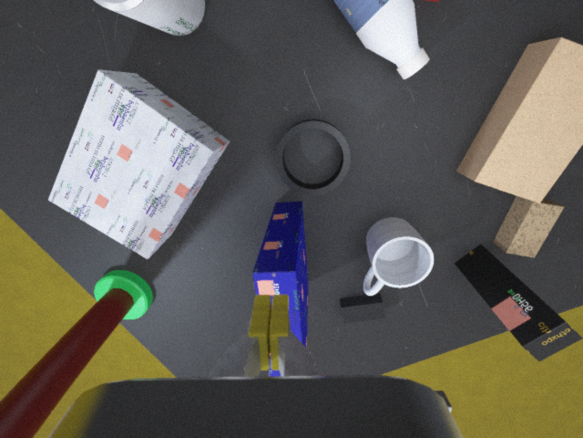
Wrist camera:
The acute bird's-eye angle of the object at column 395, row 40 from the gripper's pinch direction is 50 deg.
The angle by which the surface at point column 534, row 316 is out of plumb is 0 deg.
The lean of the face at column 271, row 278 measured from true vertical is 90 deg.
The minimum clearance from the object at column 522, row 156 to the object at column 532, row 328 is 8.3 centimeters.
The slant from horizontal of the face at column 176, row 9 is 90 deg.
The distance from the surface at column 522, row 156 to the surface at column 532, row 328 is 18.2 centimeters.
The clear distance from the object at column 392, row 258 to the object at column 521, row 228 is 10.7 centimeters.
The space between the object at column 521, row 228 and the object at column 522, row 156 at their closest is 0.6 centimeters.
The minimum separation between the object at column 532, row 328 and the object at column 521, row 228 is 1.3 centimeters.
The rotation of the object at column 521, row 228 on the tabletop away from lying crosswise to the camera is 81 deg.
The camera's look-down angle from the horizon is 66 deg.
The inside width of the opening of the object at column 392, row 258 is 6.7 centimeters.
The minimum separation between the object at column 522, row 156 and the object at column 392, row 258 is 8.7 centimeters.
